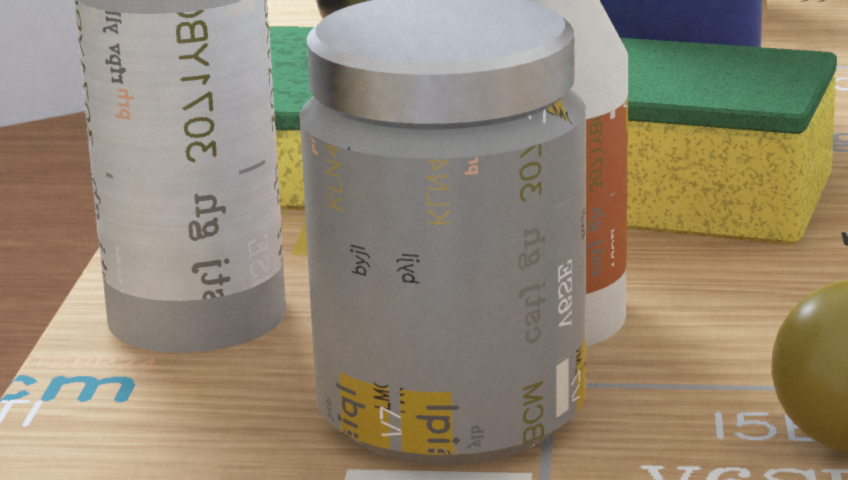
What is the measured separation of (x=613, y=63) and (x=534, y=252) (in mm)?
76

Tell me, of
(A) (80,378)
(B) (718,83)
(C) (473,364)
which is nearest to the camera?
(C) (473,364)

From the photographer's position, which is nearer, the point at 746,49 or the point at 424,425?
the point at 424,425

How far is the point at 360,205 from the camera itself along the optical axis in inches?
17.08

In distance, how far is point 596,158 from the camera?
1.631 feet

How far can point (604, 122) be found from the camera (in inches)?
19.50

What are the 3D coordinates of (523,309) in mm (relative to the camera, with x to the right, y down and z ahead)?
(22, 16, 442)

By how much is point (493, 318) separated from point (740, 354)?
9.6 cm

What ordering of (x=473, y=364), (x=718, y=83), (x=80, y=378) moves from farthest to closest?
(x=718, y=83) > (x=80, y=378) > (x=473, y=364)

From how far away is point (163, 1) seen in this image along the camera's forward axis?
48.3 centimetres

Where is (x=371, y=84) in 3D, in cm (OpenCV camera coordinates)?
(-1.1, -3.3, 42.4)

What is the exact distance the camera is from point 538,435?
0.456 metres

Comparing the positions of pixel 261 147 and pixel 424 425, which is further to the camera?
pixel 261 147

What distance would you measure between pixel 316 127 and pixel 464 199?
3.9cm

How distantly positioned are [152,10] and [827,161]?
0.763 ft

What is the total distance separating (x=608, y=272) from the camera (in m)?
0.512

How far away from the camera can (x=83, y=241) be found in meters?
3.060

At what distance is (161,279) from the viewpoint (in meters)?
0.512

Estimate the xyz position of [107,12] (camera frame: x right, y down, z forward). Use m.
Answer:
(-0.078, -0.056, 0.488)

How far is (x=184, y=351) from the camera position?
0.519 metres

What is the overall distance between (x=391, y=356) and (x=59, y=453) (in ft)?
0.285

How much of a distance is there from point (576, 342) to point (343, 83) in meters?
0.085

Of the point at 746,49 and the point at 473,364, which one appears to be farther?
the point at 746,49
